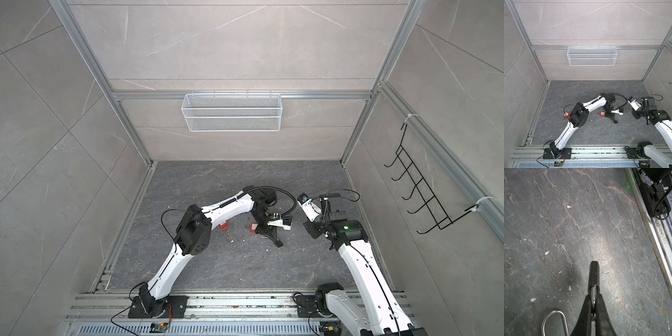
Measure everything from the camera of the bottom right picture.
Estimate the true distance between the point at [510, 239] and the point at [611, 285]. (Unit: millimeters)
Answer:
162 mm
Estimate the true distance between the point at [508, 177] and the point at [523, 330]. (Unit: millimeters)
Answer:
195 mm
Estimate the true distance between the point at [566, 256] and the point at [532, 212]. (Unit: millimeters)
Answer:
78 mm
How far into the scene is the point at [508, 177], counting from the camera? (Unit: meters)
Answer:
0.140 m
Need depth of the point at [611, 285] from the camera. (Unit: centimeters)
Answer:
16.1 cm
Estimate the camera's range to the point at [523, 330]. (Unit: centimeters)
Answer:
12.4 cm
